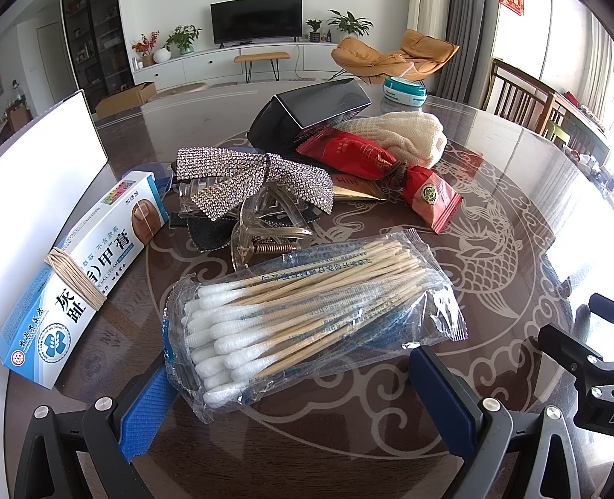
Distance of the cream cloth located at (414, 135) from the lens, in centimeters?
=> 17.7 centimeters.
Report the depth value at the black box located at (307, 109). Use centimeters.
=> 17.2 centimeters.
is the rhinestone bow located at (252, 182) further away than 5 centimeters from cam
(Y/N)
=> Y.
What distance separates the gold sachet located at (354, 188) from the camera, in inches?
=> 7.3 inches.
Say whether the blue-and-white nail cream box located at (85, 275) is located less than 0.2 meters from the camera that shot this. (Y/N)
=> Y.
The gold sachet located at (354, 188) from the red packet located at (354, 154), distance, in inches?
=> 1.0 inches.
